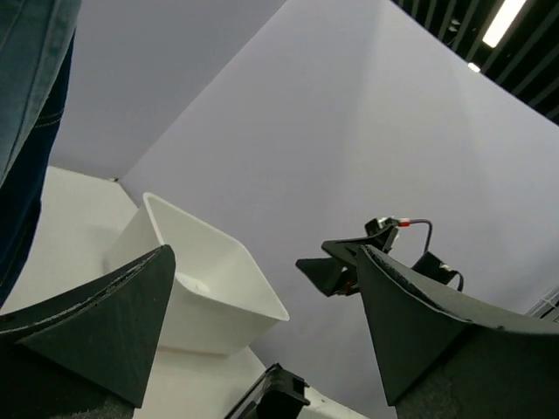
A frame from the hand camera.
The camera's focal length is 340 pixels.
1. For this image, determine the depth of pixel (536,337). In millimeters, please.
46 millimeters
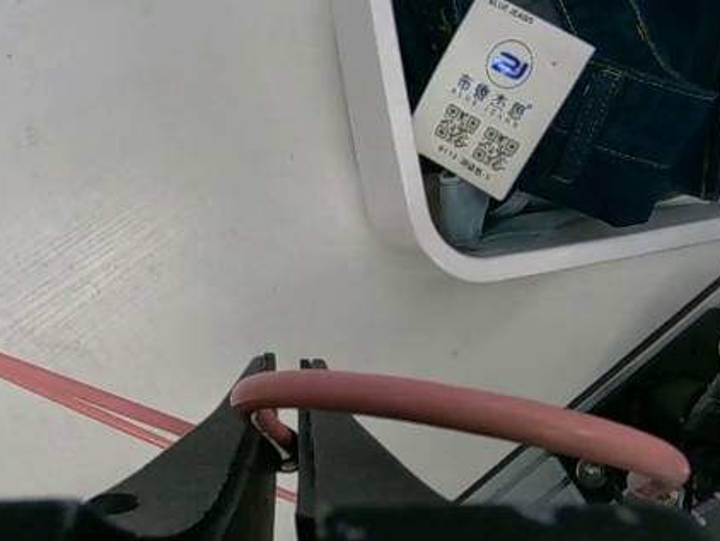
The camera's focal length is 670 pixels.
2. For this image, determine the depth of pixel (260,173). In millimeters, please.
491 millimeters
